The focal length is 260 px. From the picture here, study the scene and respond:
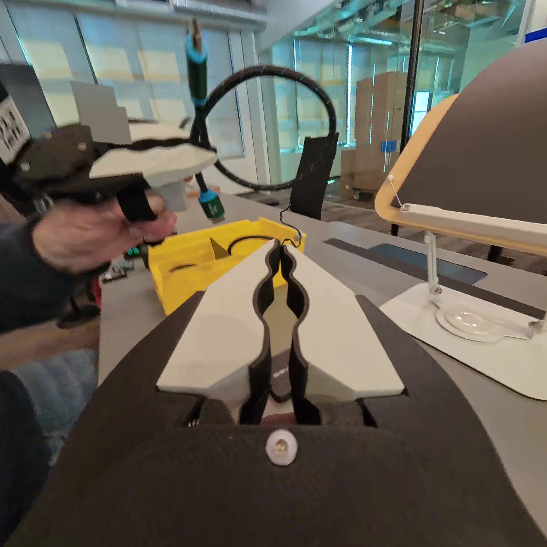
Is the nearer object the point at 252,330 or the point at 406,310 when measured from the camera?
the point at 252,330

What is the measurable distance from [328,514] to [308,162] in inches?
62.59

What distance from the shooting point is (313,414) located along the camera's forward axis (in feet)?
0.935

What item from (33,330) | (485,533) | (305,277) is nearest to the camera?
(485,533)

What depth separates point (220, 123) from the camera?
4897mm

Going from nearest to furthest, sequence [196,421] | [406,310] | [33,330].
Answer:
[196,421] < [406,310] < [33,330]

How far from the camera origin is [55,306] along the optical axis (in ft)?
0.943

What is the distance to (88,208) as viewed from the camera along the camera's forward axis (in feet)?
0.719

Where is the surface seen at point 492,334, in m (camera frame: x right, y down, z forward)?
(0.307, 0.085, 0.356)

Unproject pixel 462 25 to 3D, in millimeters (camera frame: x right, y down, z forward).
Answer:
(2676, -3509, 3533)

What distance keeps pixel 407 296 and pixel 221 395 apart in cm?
47.7

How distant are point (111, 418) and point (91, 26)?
219.40 inches

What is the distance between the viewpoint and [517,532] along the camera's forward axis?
4.2 centimetres

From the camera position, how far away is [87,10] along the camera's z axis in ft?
11.670

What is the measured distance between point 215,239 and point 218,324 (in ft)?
1.919

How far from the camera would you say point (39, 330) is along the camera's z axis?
1749 millimetres

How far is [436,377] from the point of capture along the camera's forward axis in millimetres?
66

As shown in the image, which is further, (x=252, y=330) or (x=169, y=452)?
(x=252, y=330)

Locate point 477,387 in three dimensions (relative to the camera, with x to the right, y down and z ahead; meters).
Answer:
(0.238, 0.133, 0.297)

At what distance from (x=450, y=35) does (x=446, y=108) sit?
5.089m

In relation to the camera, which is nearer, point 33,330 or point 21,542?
point 21,542

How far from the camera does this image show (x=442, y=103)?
0.415 m

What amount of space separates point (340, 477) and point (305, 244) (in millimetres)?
730
